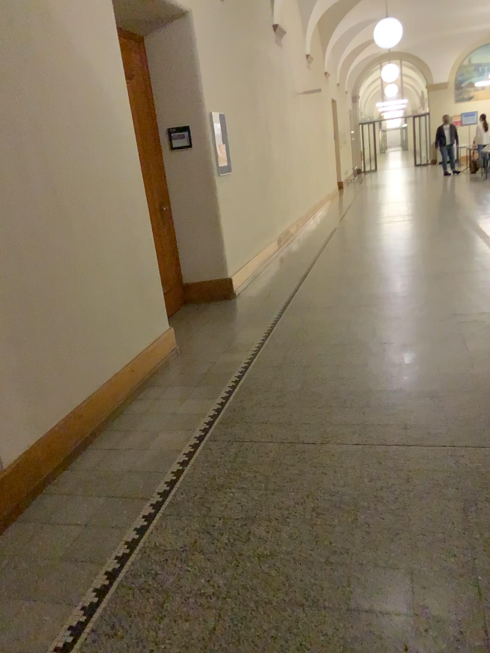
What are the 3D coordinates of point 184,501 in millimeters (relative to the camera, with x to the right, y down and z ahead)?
(-261, 754, 2367)

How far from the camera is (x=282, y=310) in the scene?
498 cm

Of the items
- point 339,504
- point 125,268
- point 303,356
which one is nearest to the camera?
point 339,504

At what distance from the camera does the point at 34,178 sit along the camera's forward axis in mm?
2642

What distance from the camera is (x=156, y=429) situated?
120 inches

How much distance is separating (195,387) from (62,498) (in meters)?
1.22

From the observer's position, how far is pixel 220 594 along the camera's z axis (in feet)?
5.99

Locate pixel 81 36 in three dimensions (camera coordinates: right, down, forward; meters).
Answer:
(-0.94, -1.66, 3.10)

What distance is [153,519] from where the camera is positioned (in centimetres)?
226

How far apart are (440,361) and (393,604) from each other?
6.47 ft

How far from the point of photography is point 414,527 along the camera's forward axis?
2022mm

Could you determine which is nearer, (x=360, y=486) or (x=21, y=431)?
(x=360, y=486)

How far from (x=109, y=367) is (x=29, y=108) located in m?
1.48

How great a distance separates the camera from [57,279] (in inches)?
111

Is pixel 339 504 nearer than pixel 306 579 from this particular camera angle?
No

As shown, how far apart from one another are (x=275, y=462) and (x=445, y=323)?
2128 mm

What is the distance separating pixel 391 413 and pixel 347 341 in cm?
118

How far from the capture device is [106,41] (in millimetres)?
3340

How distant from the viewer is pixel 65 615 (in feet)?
5.99

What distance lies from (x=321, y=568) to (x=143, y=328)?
7.39ft

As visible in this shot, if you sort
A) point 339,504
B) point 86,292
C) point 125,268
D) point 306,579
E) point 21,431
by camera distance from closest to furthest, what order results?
point 306,579, point 339,504, point 21,431, point 86,292, point 125,268

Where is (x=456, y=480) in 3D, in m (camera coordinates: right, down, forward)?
(0.86, 0.63, 2.24)

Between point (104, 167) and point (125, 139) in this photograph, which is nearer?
point (104, 167)
